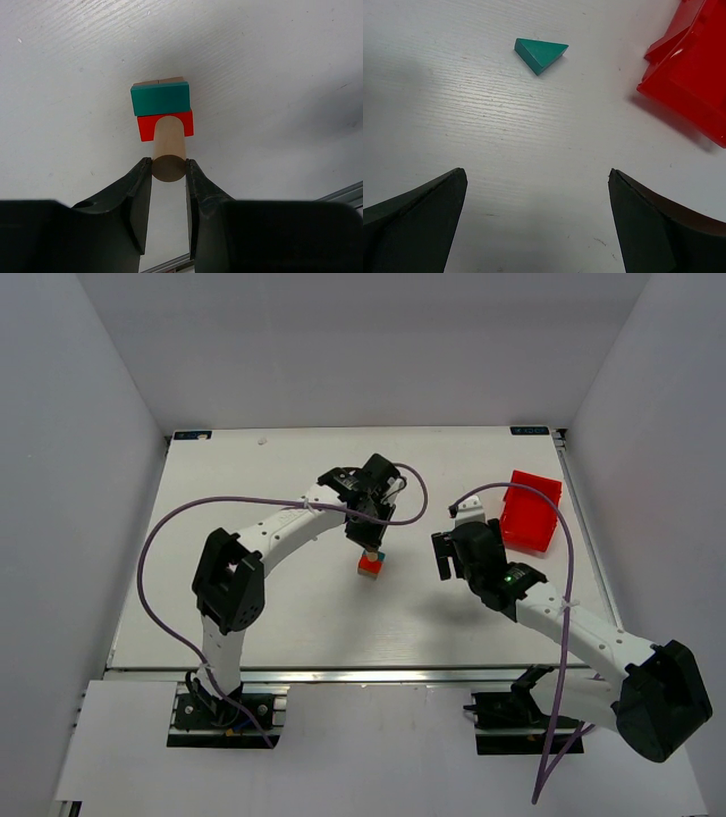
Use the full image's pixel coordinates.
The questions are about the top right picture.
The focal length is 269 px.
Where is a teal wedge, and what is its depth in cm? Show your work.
Position in the image: (541, 54)
Opposite edges: (537, 75), (542, 41)
Size in pixels = √((542 - 537)² + (75 - 41)²) = 34 px
Real size ≈ 3.2 cm
Distance = focal length · real size / size in pixels = 269 · 3.2 / 34 = 25.3 cm
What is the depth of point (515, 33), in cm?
26.3
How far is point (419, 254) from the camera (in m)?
0.098
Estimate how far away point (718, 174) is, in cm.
30.8
